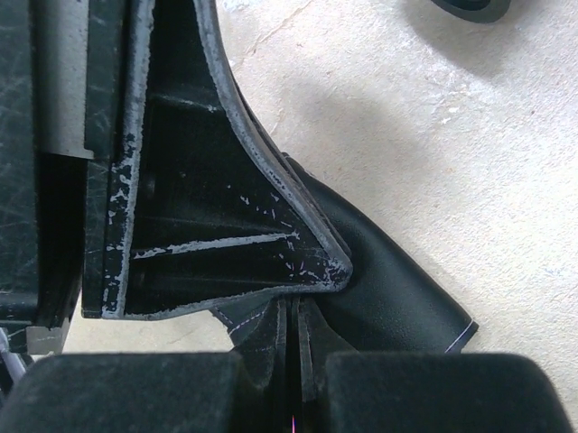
Comparing the point at column 456, row 296 and the point at column 255, row 238, the smaller distance from the camera belongs to the point at column 255, row 238.
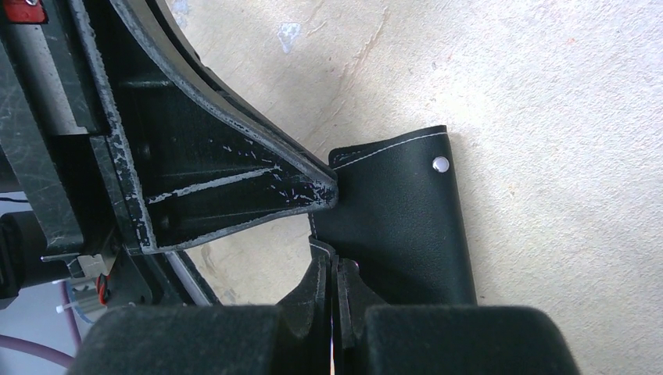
Comparing the point at column 239, row 29 and the point at column 466, row 86, the smaller distance from the camera belongs to the point at column 466, row 86.
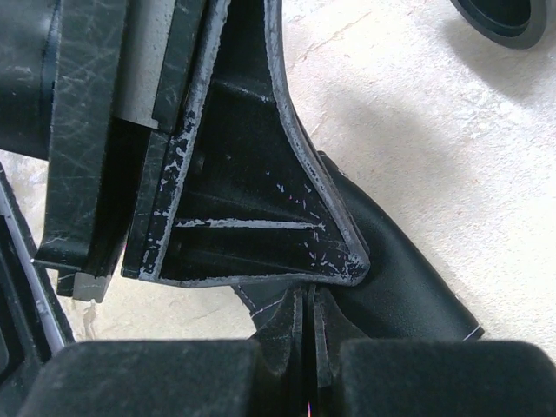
Comparing the point at column 458, row 213 and the point at column 133, row 370, the smaller distance from the camera belongs to the point at column 133, row 370.
